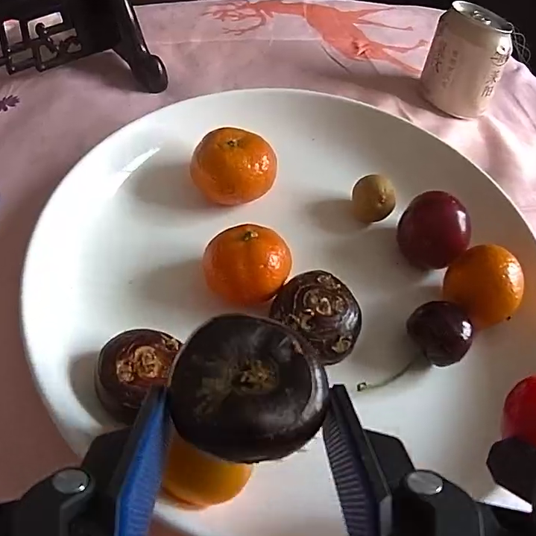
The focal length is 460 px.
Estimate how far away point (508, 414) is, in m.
0.121
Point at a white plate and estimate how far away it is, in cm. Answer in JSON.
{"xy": [95, 223], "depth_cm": 21.8}
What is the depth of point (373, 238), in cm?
24.1
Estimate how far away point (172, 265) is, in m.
0.221
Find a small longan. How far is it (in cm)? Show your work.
Position in the image: (373, 197)
Edges: (369, 174), (377, 221)
Span in pixels = sqrt((377 - 369)**2 + (221 - 174)**2) = 48 px
True span ~ 2.6 cm
Distance = focal length * true span / span in pixels = 460 * 2.6 / 48 = 24.9 cm
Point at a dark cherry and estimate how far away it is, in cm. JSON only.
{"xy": [439, 332], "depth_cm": 18.3}
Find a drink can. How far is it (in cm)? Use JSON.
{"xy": [465, 60], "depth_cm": 29.5}
